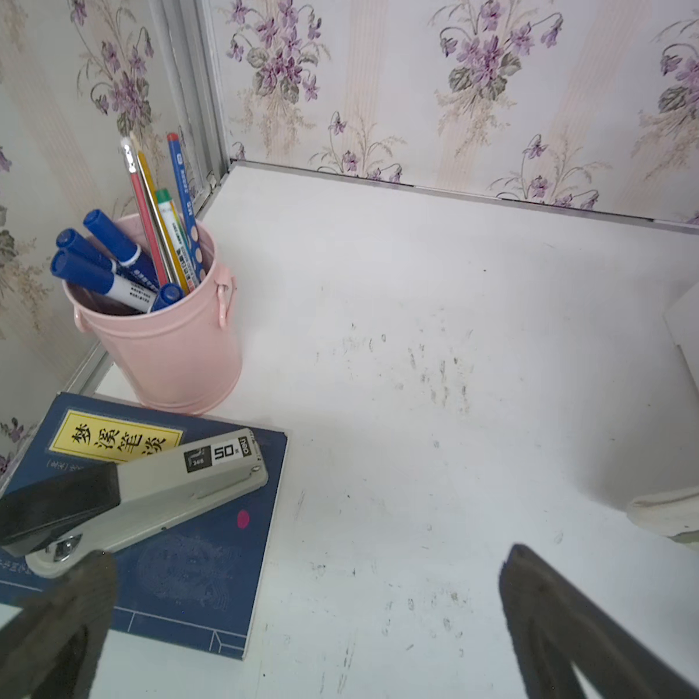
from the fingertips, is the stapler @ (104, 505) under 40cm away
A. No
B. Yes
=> B.
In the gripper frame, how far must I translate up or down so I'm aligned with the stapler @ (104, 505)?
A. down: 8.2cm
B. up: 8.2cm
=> A.
